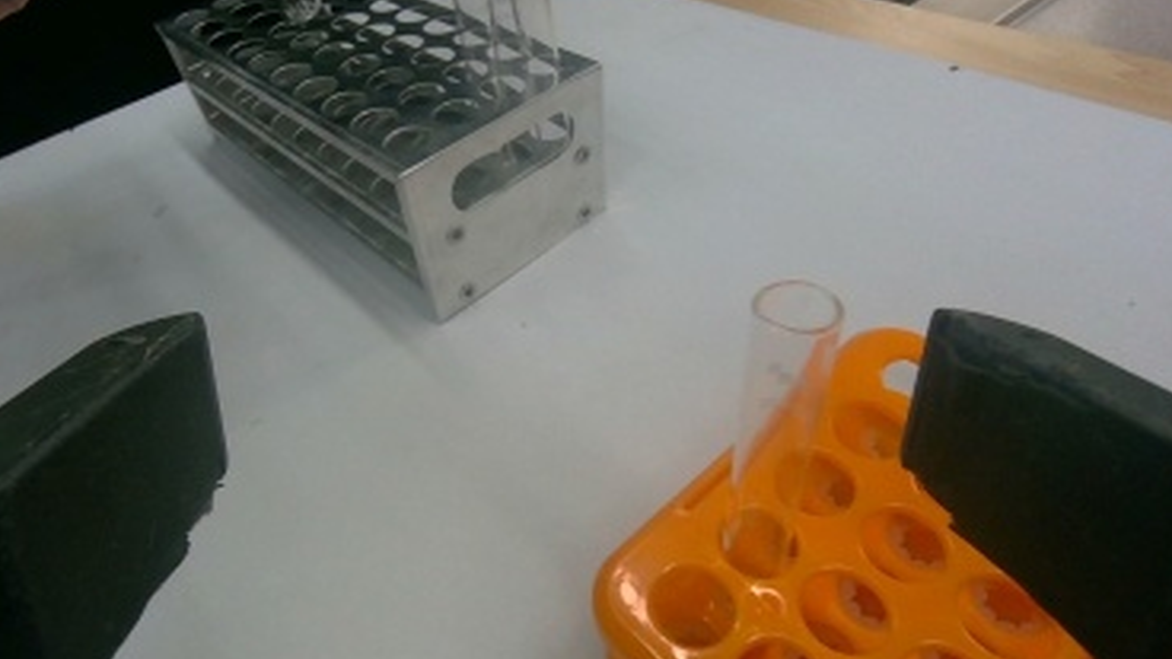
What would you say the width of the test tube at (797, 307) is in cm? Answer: 1.4 cm
